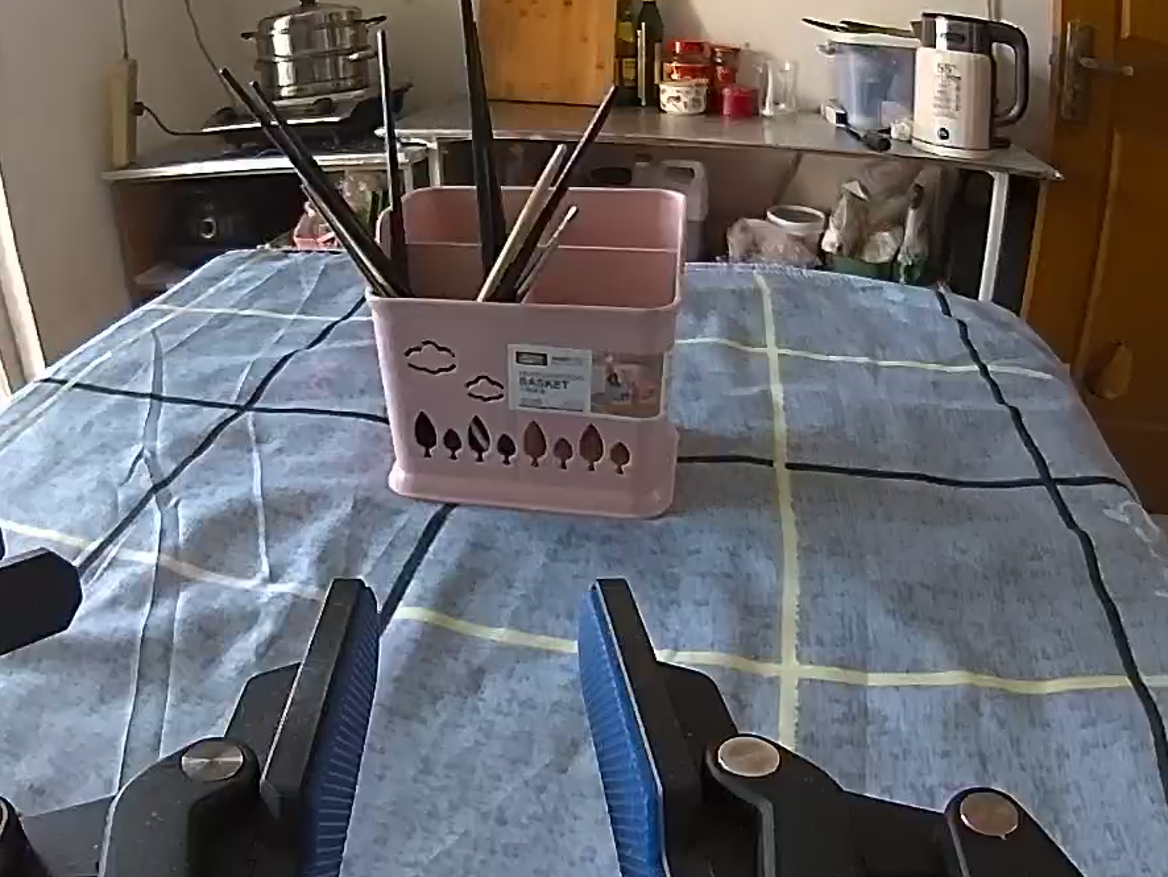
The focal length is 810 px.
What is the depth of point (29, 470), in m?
0.464
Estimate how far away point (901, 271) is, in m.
1.507
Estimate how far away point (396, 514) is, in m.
0.408
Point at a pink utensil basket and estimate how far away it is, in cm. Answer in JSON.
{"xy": [517, 405], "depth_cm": 38.9}
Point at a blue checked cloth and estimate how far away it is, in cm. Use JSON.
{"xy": [912, 566], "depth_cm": 33.0}
